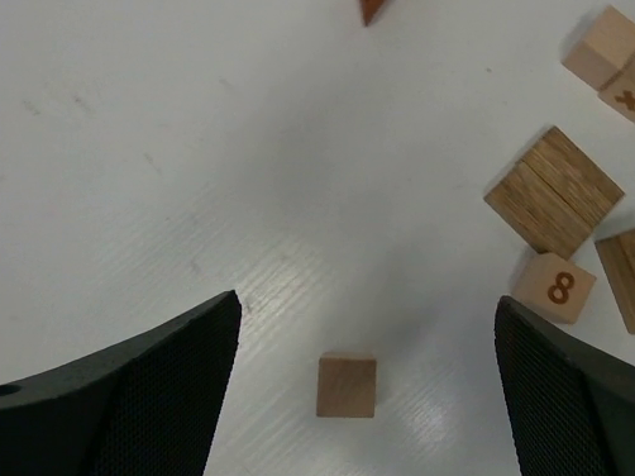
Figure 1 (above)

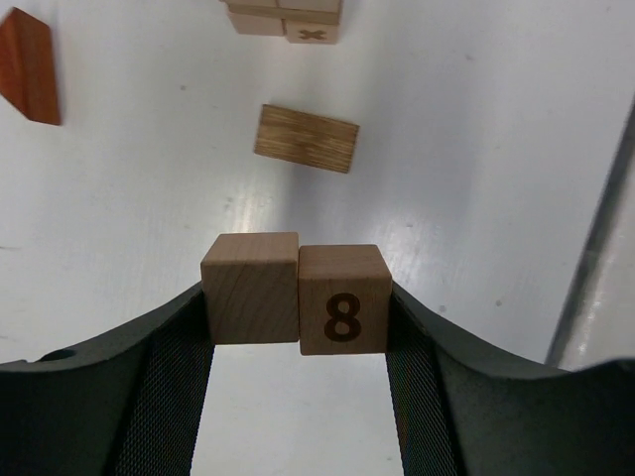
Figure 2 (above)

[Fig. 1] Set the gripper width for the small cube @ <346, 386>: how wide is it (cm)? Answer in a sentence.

The width of the small cube @ <346, 386> is 3cm.

